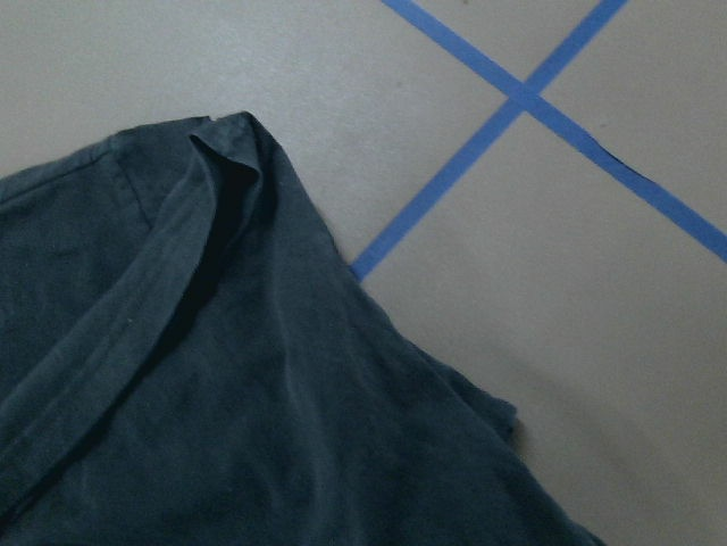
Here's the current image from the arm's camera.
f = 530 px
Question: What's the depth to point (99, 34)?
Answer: 11.9 in

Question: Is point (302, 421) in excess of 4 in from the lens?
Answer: yes

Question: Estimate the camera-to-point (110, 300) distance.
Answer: 9.8 in

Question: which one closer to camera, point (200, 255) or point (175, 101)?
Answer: point (200, 255)

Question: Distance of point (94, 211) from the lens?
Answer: 10.6 in

